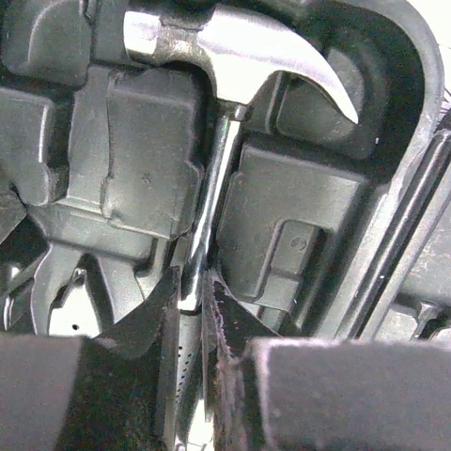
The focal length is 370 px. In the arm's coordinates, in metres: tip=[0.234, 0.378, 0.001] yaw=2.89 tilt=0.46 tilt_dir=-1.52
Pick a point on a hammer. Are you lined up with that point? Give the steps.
Hammer: at (239, 46)
Where the gripper would land: (191, 275)
Gap right in the image ≈ 0.017 m
Gap up in the image ≈ 0.083 m
Image right, in the arm's axes = (cos(yaw), sin(yaw)) = (cos(2.89), sin(2.89)) = (-0.969, 0.249)
Image up, in the arm's axes = (-sin(yaw), cos(yaw)) = (-0.249, -0.969)
Move = gap right * image right + gap up * image up = 0.017 * (-0.969, 0.249) + 0.083 * (-0.249, -0.969) = (-0.037, -0.076) m
New position = tip + move = (0.234, 0.378) + (-0.037, -0.076) = (0.197, 0.302) m
Distance to move = sqrt((-0.037)^2 + (-0.076)^2) = 0.085 m
Lined up (within 0.02 m)? 0.085 >= 0.02, so no
